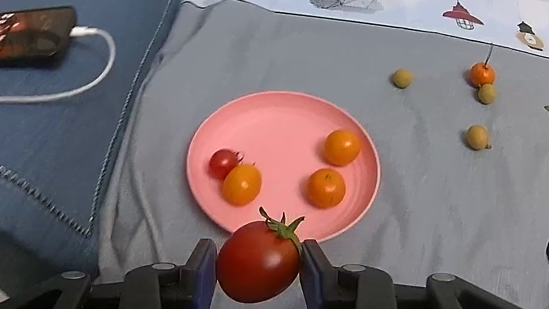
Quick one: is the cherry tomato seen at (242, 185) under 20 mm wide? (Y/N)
N
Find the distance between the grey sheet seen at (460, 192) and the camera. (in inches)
Its depth is about 16.5 in.
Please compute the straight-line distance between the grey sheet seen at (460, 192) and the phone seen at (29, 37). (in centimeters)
It comes to 46.6 cm.
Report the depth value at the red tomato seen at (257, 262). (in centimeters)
I'd say 13.3 cm.
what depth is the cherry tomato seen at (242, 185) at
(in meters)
0.393 m or so.
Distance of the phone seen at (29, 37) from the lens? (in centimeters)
Around 32.0 cm.
